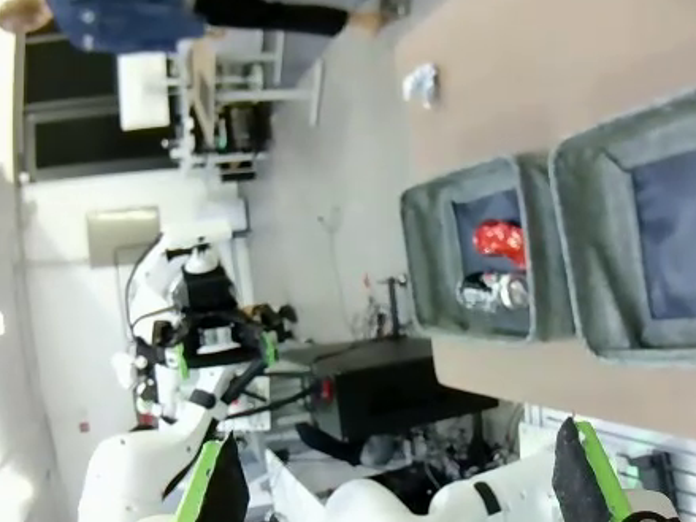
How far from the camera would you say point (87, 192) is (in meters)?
5.725

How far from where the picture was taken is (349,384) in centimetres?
186.2

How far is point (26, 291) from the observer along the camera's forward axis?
17.623 feet

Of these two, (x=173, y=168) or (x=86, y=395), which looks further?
(x=173, y=168)

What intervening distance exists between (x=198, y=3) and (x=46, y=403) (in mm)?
4712

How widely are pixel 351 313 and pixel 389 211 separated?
950mm

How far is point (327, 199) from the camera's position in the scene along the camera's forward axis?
13.436 feet

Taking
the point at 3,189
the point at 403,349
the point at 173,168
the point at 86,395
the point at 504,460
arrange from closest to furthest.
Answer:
the point at 403,349 < the point at 504,460 < the point at 3,189 < the point at 86,395 < the point at 173,168

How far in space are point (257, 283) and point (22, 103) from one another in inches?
129.50

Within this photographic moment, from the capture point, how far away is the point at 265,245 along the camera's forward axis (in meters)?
5.937

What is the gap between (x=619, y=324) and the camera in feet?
1.757

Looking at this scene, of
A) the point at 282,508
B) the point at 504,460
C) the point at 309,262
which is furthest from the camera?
the point at 309,262

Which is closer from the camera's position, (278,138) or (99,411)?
(278,138)

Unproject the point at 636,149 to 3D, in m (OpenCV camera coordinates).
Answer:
(0.285, -0.113, 0.525)

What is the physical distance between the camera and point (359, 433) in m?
1.861

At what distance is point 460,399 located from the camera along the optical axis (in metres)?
2.053

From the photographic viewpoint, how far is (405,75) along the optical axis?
979mm

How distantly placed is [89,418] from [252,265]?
2.464 m

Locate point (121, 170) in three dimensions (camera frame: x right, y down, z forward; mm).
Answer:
(-2417, -981, 5880)

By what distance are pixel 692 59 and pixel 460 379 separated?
620 millimetres

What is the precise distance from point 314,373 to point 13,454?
11.082 feet

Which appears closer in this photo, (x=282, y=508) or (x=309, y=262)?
(x=282, y=508)

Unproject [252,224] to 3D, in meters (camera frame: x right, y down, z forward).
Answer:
(-1.052, -0.407, 6.402)
